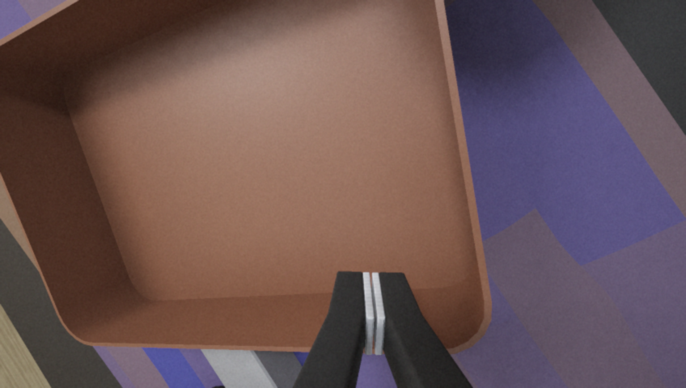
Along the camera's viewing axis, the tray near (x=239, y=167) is 177 mm out.
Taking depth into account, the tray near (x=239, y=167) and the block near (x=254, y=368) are 111 mm apart.
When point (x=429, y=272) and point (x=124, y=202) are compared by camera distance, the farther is point (x=124, y=202).
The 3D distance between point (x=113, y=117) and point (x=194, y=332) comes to 138 mm.
